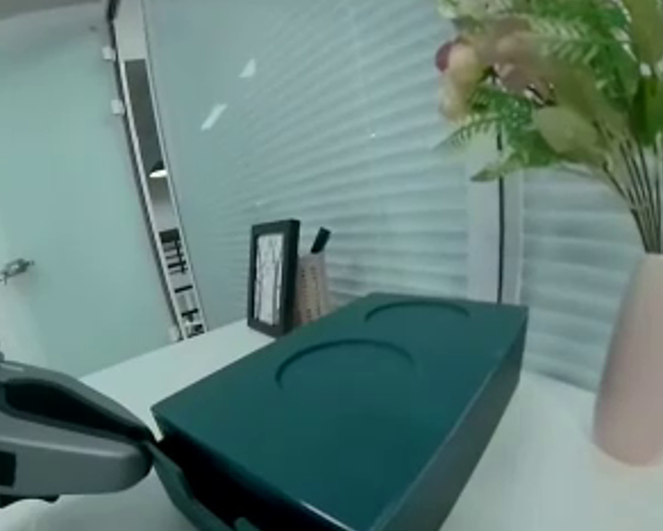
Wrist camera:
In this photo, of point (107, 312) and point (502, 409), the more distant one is point (107, 312).
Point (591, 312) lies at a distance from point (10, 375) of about 43.6 cm.
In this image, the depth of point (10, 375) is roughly 14.1 cm.
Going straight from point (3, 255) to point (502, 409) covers 232.1 cm.
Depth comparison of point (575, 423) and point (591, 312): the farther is point (591, 312).
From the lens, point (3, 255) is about 148.8 cm away.
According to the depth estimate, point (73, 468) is 11.1 cm from the camera.
